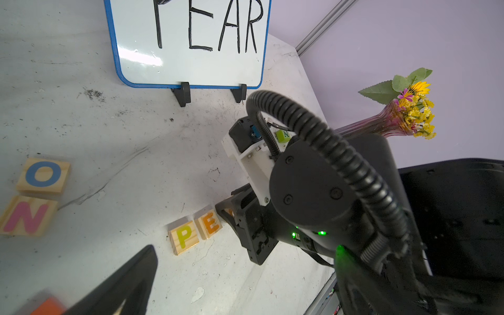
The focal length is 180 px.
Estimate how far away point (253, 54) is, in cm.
39.1
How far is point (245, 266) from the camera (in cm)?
27.8
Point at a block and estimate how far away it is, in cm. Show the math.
Position in the image: (44, 174)
Endpoints: (41, 192), (45, 159)
Size in the image = √((45 - 41)² + (192 - 159)²) = 33 px
Actual size ≈ 3.1 cm
Depth = focal length · actual size / size in the image = 180 · 3.1 / 33 = 16.9 cm
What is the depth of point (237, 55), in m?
0.360
